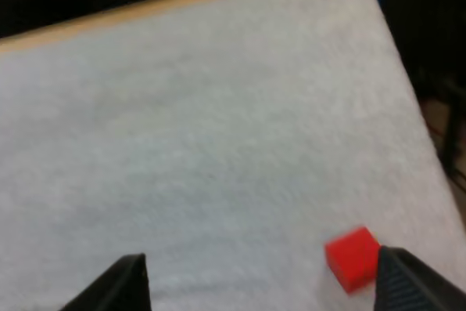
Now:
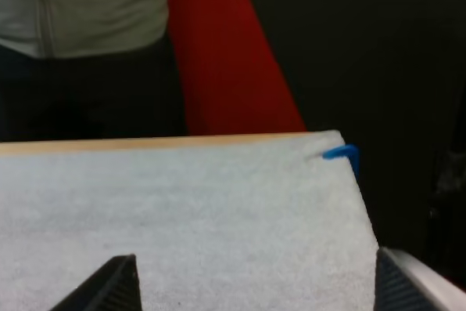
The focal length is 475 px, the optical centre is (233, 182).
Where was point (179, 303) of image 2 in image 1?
[212, 176]
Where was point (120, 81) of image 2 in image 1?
out of view
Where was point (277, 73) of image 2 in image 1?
out of view
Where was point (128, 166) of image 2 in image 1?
[132, 41]
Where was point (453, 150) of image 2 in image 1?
out of view
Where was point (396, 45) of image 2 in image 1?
out of view
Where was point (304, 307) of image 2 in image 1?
[335, 158]
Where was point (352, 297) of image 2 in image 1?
[382, 139]
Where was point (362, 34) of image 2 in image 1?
out of view
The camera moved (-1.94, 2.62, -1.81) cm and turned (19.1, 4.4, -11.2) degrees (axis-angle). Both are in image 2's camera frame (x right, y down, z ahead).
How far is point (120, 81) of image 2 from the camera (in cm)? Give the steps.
Match in image 1: out of view, so can't triangulate
Depth ~ 85.9 cm
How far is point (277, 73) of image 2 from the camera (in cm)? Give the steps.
Match in image 1: out of view, so can't triangulate
Depth ~ 100.7 cm
